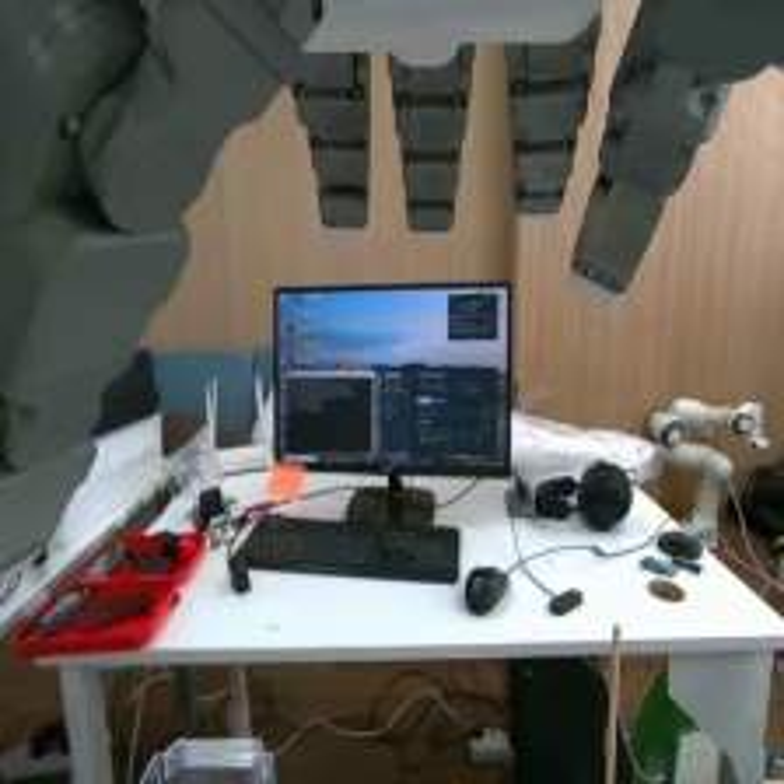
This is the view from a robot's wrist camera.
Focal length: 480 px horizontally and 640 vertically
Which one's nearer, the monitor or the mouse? the mouse
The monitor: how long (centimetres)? 52.7 centimeters
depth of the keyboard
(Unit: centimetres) 97.5 centimeters
